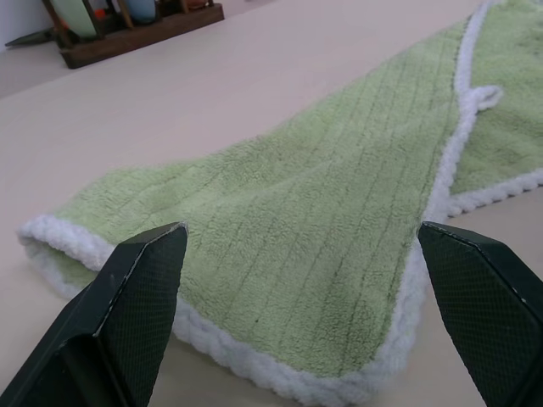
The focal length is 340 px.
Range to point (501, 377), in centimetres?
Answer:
6.6
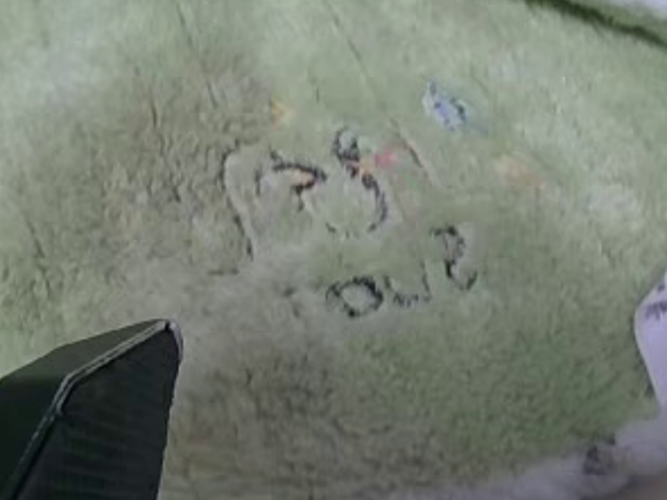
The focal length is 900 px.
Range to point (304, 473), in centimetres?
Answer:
12.7
